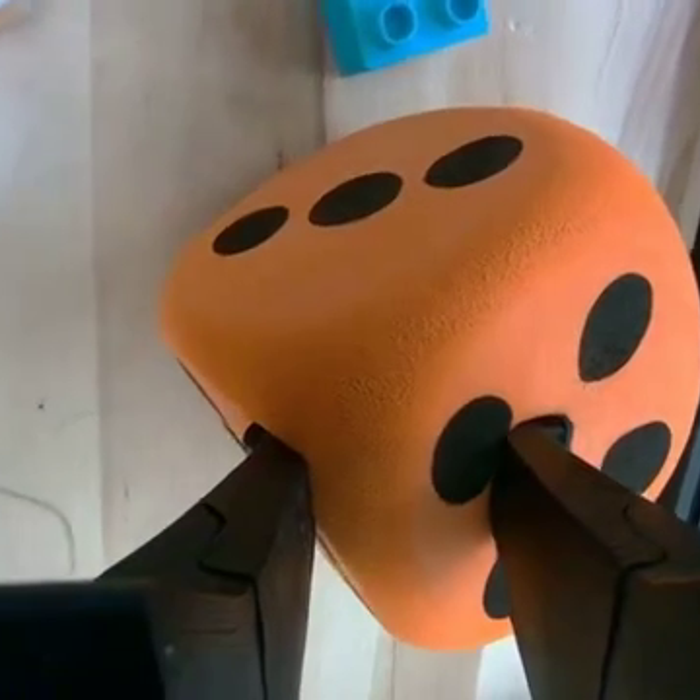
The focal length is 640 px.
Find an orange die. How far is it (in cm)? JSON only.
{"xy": [450, 350], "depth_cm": 8.7}
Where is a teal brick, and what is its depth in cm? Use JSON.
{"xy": [403, 30], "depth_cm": 13.4}
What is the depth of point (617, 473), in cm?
11.1
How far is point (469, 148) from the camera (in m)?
0.115
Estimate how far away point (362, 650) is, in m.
0.211
